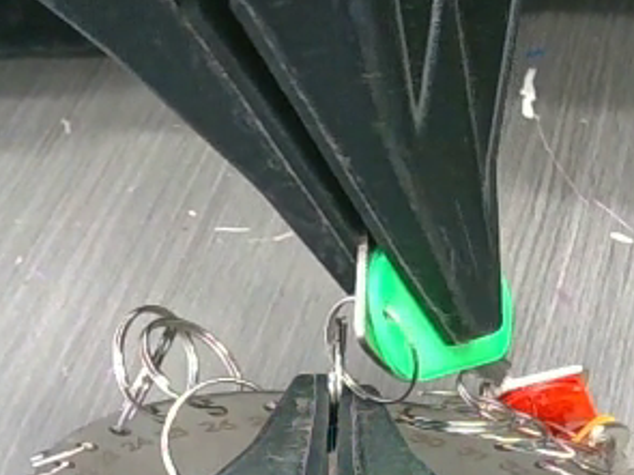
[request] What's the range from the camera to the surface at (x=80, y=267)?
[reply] Along the camera's viewing axis, the surface at (x=80, y=267) is 0.406 m out.
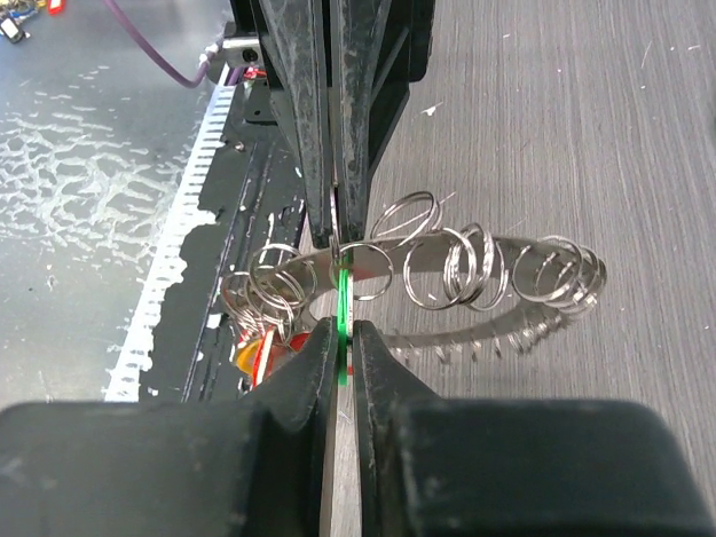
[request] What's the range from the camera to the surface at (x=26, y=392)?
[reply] Along the camera's viewing axis, the surface at (x=26, y=392) is 0.358 m out.
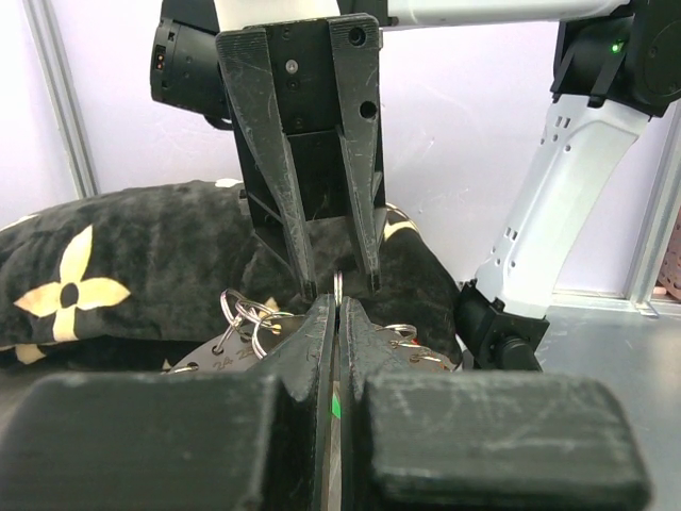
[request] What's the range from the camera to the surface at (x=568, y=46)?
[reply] Along the camera's viewing axis, the surface at (x=568, y=46) is 0.345 m out.
